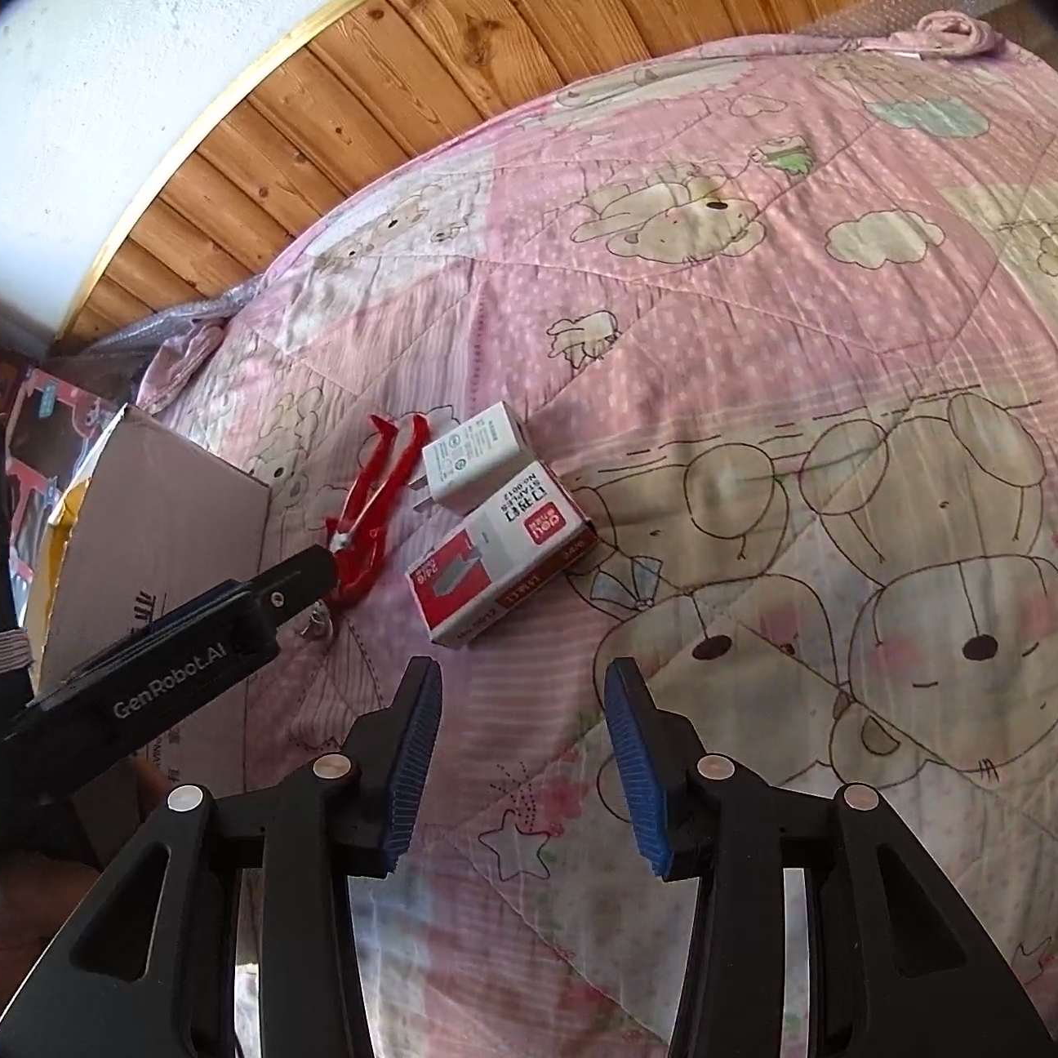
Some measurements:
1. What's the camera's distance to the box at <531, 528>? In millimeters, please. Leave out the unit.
175
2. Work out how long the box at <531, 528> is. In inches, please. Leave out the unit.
2.7
